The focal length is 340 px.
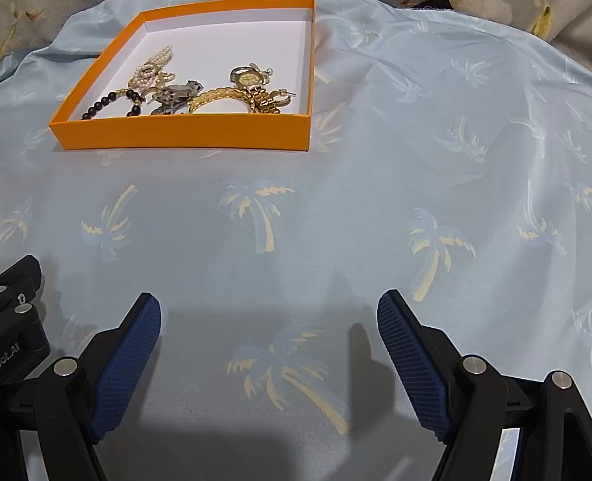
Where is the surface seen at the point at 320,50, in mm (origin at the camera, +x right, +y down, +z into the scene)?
(26, -177, 279)

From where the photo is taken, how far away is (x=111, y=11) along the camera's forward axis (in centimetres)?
29.6

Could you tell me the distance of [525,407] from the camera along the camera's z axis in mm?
62

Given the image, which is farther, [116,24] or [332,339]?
[116,24]

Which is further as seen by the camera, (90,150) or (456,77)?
(456,77)

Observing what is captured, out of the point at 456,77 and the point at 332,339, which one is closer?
the point at 332,339

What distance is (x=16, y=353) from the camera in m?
0.081

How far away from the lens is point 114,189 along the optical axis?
19.4 cm

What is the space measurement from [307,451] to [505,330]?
104 millimetres

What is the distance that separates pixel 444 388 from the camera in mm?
70

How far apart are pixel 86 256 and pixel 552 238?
27.7 cm

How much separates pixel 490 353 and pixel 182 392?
0.436 feet

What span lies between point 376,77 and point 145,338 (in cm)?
26.0

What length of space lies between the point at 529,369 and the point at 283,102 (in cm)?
23.4

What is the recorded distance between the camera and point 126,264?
0.520ft

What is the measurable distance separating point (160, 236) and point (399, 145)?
0.533 ft

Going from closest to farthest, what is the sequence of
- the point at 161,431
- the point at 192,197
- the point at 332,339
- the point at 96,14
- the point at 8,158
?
the point at 161,431 < the point at 332,339 < the point at 192,197 < the point at 8,158 < the point at 96,14

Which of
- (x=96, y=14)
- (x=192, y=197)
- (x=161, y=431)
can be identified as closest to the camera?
(x=161, y=431)

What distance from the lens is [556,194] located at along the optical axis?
193 millimetres

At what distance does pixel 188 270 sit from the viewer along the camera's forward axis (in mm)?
158

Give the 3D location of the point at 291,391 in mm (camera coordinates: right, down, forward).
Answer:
(-1, 59, 123)

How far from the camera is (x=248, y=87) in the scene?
0.241 m

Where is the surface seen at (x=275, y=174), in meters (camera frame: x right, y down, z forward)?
(-0.012, -0.040, 0.202)
